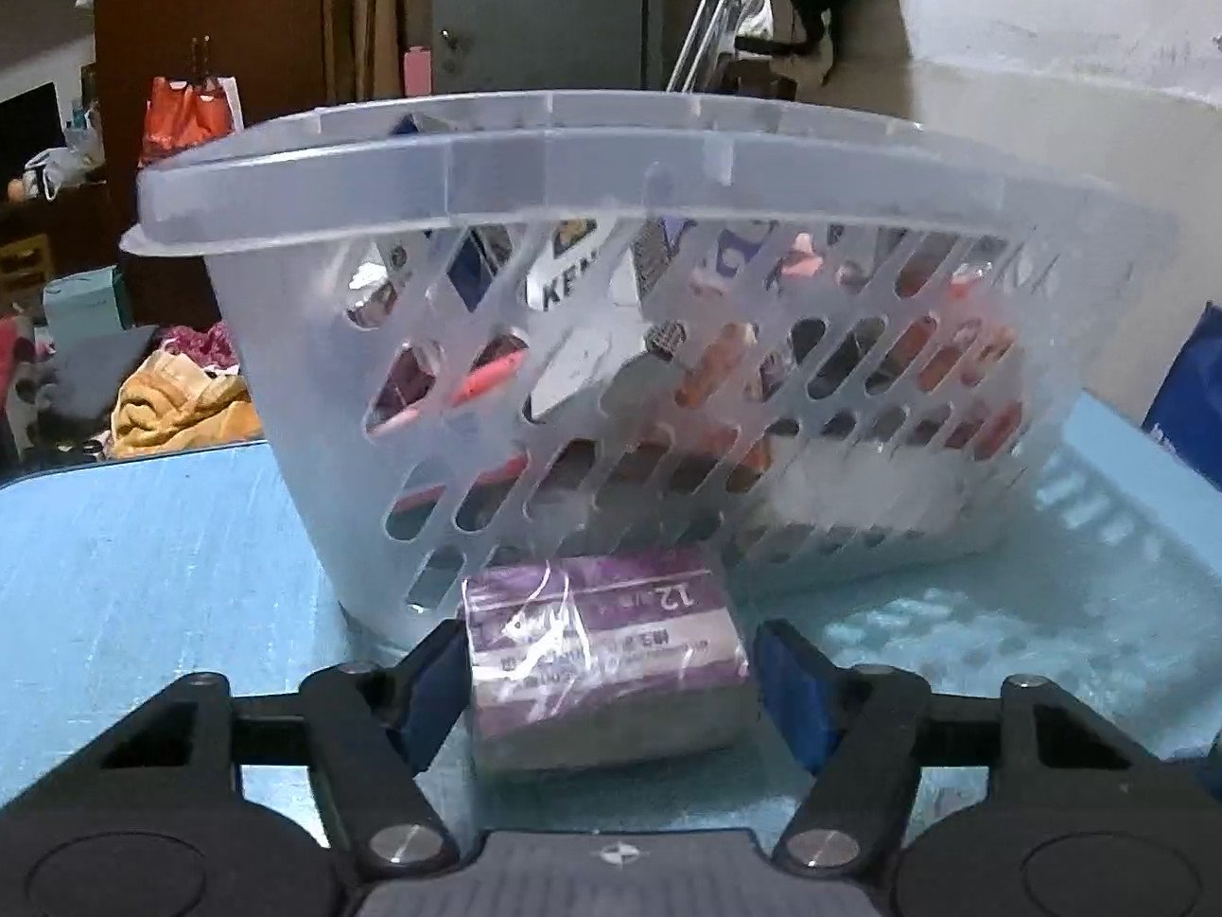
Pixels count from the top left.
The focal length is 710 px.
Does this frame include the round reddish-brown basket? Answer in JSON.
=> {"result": false}
